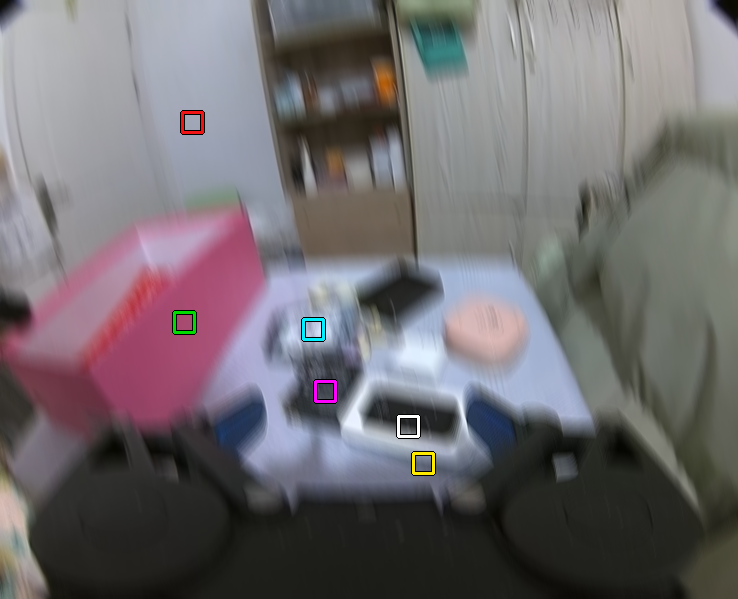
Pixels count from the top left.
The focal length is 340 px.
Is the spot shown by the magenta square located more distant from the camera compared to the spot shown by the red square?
no
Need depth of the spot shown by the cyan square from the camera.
31.1 cm
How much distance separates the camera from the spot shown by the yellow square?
21.7 cm
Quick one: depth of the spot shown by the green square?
26.7 cm
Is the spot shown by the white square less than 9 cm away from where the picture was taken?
no
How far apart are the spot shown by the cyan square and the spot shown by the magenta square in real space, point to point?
6.8 cm
